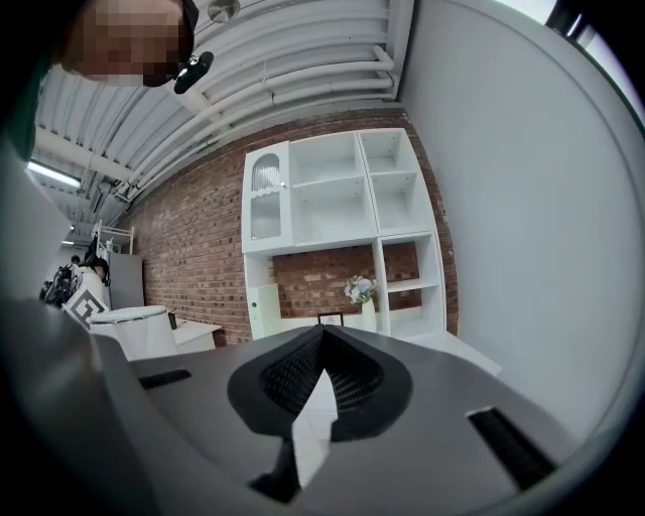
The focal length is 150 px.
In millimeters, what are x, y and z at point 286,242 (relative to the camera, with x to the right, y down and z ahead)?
(-190, -50, 735)

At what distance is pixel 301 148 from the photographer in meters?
0.862

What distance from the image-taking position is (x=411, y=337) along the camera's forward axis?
631 mm

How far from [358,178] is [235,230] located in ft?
3.442

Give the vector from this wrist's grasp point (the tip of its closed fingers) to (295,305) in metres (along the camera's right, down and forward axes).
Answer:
(-0.203, 0.328, 0.936)

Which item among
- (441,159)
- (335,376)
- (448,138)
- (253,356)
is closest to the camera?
(253,356)

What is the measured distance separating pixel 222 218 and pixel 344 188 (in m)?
1.110

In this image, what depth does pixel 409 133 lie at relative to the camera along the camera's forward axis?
1.040 metres

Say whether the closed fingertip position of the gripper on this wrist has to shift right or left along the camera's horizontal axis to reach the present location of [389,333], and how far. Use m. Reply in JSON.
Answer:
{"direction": "right", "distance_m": 0.316}

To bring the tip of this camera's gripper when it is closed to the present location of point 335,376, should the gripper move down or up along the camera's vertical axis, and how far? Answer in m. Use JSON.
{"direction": "down", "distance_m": 0.034}

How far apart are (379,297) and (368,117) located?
153.7cm

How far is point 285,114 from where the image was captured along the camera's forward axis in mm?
1158

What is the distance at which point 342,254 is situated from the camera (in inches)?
40.41

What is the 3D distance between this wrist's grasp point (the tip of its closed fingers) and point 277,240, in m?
0.688

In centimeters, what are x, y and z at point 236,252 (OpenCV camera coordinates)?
(-73.5, 0.0, 115.6)

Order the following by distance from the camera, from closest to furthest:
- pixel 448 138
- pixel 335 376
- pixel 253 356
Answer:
pixel 253 356, pixel 335 376, pixel 448 138

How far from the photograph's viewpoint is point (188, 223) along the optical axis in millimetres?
1296

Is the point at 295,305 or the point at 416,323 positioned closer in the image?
the point at 416,323

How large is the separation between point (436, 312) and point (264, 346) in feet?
2.861

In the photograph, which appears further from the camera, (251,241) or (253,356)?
(251,241)

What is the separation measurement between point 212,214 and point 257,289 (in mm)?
1053

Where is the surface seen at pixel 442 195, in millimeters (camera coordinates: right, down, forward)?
(872, -427, 929)

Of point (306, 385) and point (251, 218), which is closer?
point (306, 385)

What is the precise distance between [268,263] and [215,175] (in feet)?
3.840

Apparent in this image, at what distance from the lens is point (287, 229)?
74.1 cm

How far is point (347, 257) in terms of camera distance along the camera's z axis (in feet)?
3.348

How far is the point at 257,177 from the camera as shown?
0.815 metres
